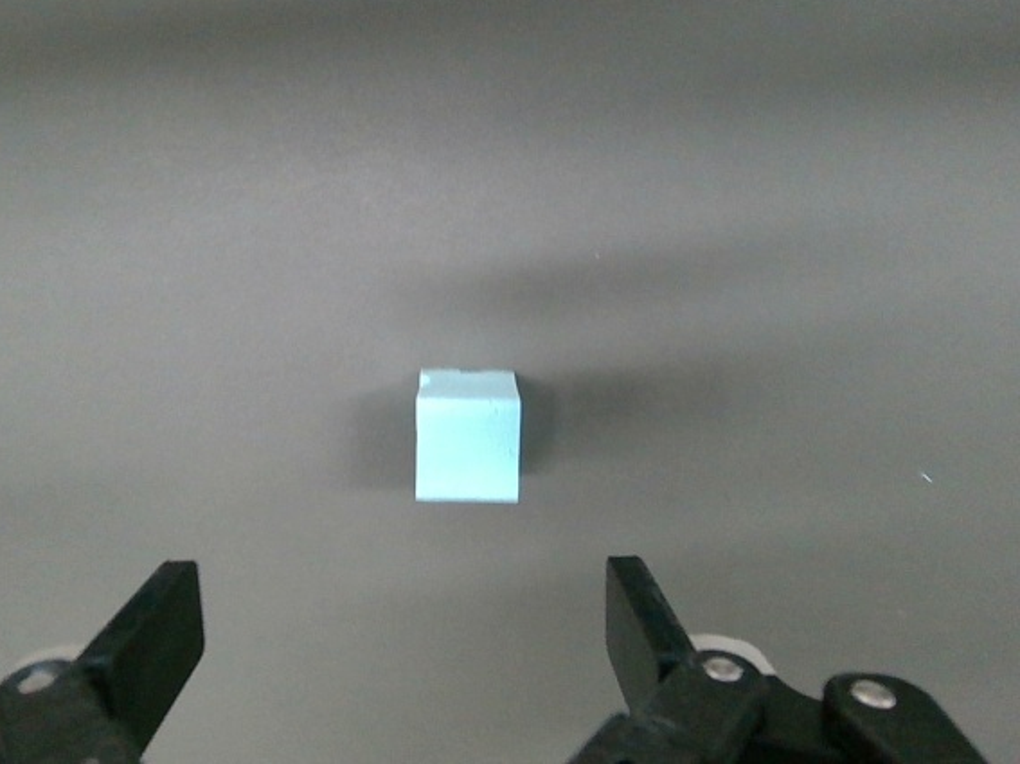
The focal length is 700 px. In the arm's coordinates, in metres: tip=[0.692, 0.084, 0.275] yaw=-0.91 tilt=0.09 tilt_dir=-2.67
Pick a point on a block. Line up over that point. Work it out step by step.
Block: at (466, 408)
Where the gripper would land: (440, 362)
Gap right in the image ≈ 0.015 m
Gap up in the image ≈ -0.013 m
Image right, in the arm's axes = (cos(yaw), sin(yaw)) = (cos(-0.91), sin(-0.91)) = (0.614, -0.790)
Image up, in the arm's axes = (-sin(yaw), cos(yaw)) = (0.790, 0.614)
Move = gap right × image right + gap up × image up = 0.015 × (0.614, -0.790) + (-0.013) × (0.790, 0.614) = (-0.001, -0.020) m
New position = tip + move = (0.692, 0.084) + (-0.001, -0.020) = (0.691, 0.064) m
Distance to move = √((-0.001)² + (-0.020)²) = 0.02002 m
Lined up already (within 0.02 m)? 0.02002 ≥ 0.02, so no
